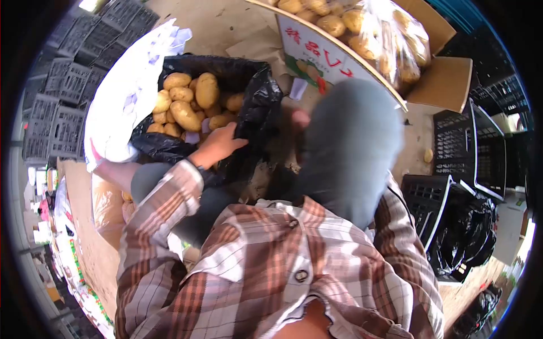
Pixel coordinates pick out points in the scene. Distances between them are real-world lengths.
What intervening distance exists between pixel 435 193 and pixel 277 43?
93.0 centimetres

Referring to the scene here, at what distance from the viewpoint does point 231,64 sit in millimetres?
408

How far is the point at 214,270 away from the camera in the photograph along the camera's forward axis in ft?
0.488

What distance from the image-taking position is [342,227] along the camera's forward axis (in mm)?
230

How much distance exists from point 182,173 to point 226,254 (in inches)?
7.06

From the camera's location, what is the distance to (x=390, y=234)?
0.266 m

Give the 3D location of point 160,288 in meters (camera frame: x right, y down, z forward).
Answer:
(-0.133, 0.128, 0.142)

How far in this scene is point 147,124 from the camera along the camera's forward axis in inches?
20.67

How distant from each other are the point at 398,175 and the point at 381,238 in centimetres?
47.0

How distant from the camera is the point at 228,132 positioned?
1.185 ft

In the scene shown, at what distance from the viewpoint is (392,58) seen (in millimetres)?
249

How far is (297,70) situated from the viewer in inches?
24.15

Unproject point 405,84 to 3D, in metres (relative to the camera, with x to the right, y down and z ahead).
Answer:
(0.310, -0.225, 0.278)

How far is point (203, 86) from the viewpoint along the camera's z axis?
50.2 centimetres

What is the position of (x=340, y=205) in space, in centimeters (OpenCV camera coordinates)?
(10.3, 4.0, 25.5)
